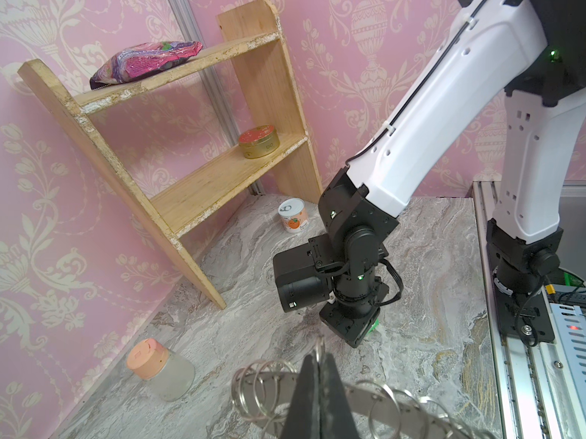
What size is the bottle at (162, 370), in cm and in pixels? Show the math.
True size ~ 12.2 cm
Opposite edges: (133, 348), (188, 389)
Size in the image = sqrt((188 - 133)**2 + (389 - 348)**2) = 69 px
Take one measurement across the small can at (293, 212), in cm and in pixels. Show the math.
True size ~ 9.1 cm
Opposite edges: (288, 199), (300, 231)
Size in the image = sqrt((300 - 288)**2 + (231 - 199)**2) = 34 px
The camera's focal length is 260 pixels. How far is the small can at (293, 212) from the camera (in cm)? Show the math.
Depth = focal length * true size / size in the image = 260 * 9.1 / 34 = 69.6 cm
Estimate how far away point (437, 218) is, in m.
0.63
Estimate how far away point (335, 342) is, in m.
0.47
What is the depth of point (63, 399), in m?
0.50
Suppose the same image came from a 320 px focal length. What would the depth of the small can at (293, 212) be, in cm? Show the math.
Depth = focal length * true size / size in the image = 320 * 9.1 / 34 = 85.6 cm
